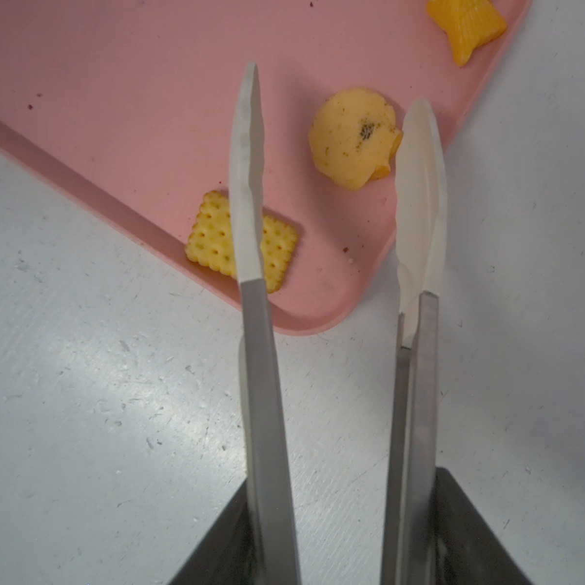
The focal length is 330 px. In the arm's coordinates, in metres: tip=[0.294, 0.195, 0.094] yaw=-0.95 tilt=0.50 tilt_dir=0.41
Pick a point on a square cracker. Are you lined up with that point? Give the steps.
Square cracker: at (215, 233)
Where the gripper would land: (312, 410)
Offset right in the image ≈ -0.048 m
Offset up in the image ≈ 0.082 m
Image right, in the arm's axes = (cos(yaw), sin(yaw)) = (cos(-0.95), sin(-0.95)) = (0.582, -0.813)
Image up, in the arm's axes = (-sin(yaw), cos(yaw)) = (0.813, 0.582)
Move = offset right * image right + offset up * image up = -0.048 * (0.582, -0.813) + 0.082 * (0.813, 0.582) = (0.039, 0.087) m
Goal = tip + move = (0.294, 0.195) + (0.039, 0.087) = (0.333, 0.282) m
Length of the move = sqrt(0.039^2 + 0.087^2) = 0.095 m
Lined up (within 0.02 m)? 0.095 >= 0.02, so no
